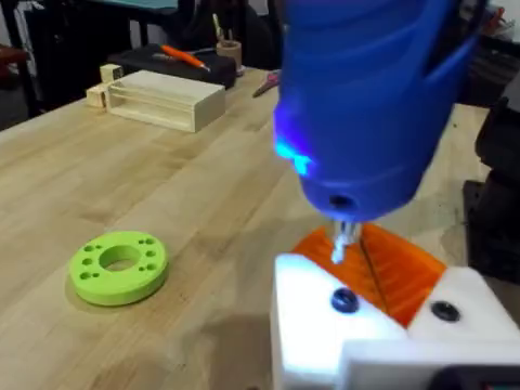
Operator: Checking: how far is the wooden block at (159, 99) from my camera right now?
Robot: 680 mm.
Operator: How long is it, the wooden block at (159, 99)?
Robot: 212 mm.
